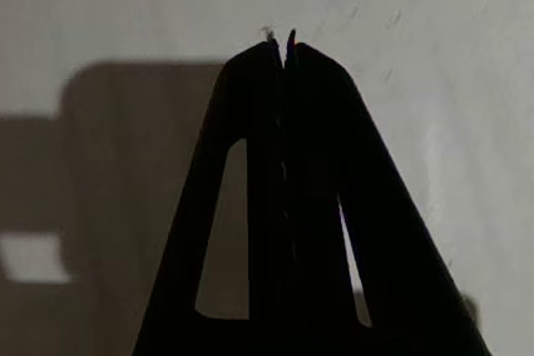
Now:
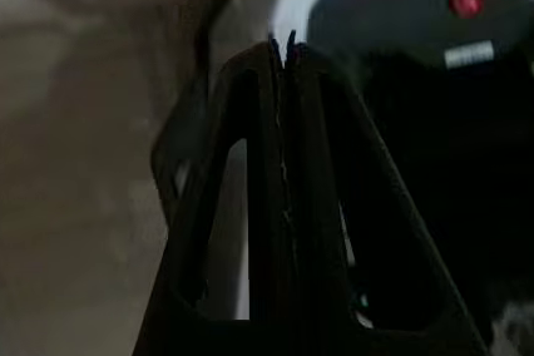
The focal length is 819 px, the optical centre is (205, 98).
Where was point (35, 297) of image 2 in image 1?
out of view
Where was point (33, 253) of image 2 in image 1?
out of view
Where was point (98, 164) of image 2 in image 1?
out of view
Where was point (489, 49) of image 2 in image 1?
out of view
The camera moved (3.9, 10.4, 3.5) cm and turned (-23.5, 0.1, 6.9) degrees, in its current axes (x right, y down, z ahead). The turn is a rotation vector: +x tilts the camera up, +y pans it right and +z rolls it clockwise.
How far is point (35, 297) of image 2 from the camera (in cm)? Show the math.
Match in image 1: out of view, so can't triangulate
Depth by eye: about 96.0 cm
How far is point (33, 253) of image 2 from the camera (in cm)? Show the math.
Match in image 1: out of view, so can't triangulate
Depth by eye: about 94.1 cm
